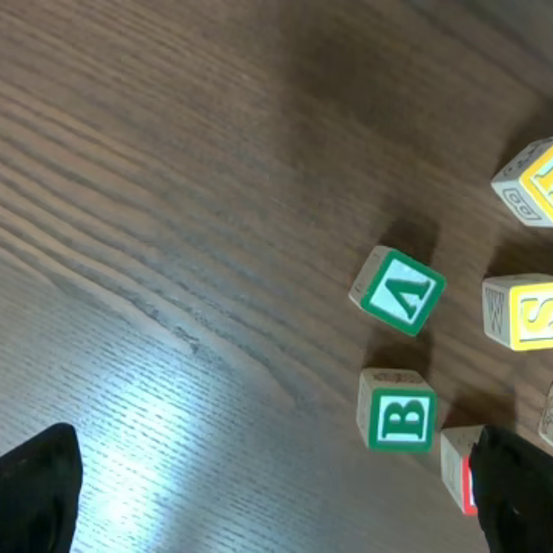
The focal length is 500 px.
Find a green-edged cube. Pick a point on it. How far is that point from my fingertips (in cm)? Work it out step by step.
Where the fingertips would meet: pixel (267, 453), depth ≈ 9.5 cm
Green-edged cube: pixel (397, 289), depth ≈ 22.3 cm
Ahead = object depth - fingertip depth = 22.3 - 9.5 = 12.8 cm
Right of the fingertips ≈ 5.6 cm
Down from the fingertips ≈ -2.8 cm
Total distance = √(ahead² + right² + down²) = √(12.8² + 5.6² + (-2.8)²) = 14.2 cm
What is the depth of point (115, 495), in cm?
26.6
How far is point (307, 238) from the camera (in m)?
0.250
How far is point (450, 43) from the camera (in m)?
0.239
